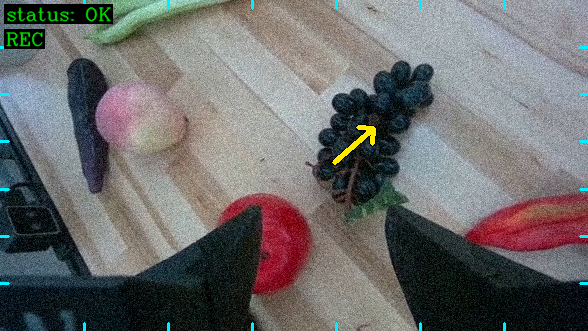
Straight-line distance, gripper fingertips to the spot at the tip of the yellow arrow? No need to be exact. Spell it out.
Six inches.
